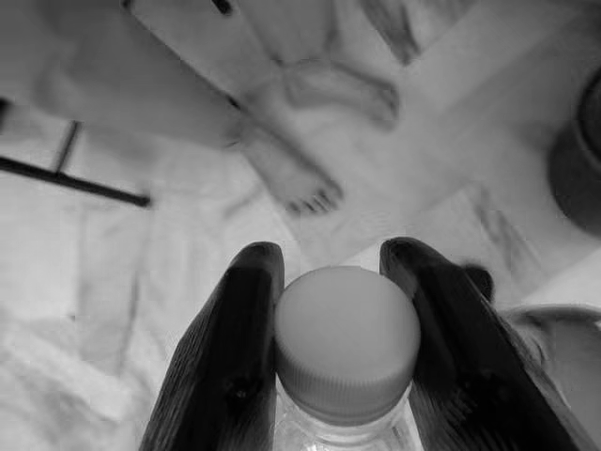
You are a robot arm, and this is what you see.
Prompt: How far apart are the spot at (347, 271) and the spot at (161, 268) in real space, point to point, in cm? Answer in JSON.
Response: {"estimate_cm": 74.0}

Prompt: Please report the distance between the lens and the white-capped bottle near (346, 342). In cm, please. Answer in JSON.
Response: {"estimate_cm": 6.8}

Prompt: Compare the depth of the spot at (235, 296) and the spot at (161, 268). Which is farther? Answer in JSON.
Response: {"estimate": "spot at (161, 268)"}

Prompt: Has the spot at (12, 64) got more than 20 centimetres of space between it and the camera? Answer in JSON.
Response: {"estimate": true}

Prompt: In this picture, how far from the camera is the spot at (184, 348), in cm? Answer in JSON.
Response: {"estimate_cm": 6.4}

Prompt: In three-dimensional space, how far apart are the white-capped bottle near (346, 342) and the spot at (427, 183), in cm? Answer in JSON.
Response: {"estimate_cm": 62.6}

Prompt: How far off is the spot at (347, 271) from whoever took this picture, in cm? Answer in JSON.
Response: {"estimate_cm": 8.1}

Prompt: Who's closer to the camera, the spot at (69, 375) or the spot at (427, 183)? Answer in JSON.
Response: {"estimate": "spot at (427, 183)"}

